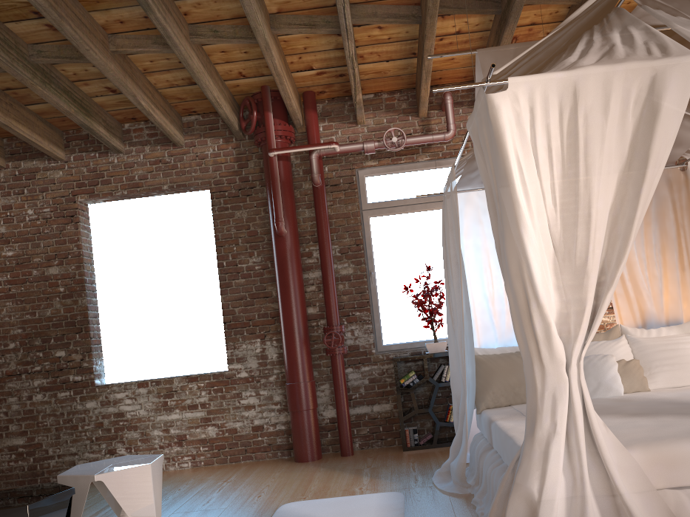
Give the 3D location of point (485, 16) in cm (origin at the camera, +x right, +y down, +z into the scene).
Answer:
(108, -187, 516)

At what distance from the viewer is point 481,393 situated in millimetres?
4451

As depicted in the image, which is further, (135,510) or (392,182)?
(392,182)

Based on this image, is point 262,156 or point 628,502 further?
point 262,156

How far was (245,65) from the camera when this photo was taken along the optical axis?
5.59 metres

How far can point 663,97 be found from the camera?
265 cm

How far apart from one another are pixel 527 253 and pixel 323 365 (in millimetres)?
3813

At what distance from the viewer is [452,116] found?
592 centimetres

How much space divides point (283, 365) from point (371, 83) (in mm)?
2752

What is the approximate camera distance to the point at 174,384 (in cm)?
626

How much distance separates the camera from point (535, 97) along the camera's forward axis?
2.71 meters

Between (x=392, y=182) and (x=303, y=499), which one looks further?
(x=392, y=182)

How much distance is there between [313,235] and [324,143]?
930mm

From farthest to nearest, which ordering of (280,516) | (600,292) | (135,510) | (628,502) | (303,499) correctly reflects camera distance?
1. (303,499)
2. (280,516)
3. (135,510)
4. (600,292)
5. (628,502)

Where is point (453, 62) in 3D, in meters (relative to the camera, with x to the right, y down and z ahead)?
(0.96, -1.73, 5.89)

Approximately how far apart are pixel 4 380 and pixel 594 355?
17.8 ft

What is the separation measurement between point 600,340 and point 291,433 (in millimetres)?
2977

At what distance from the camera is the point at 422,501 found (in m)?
4.01

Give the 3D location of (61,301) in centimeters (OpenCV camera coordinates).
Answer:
(-272, 42, 642)

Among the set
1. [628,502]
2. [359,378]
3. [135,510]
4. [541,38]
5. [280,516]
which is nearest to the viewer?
[628,502]

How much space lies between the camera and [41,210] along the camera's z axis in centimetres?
653

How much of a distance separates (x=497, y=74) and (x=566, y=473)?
66.5 inches

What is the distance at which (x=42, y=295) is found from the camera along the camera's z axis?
6.44 metres
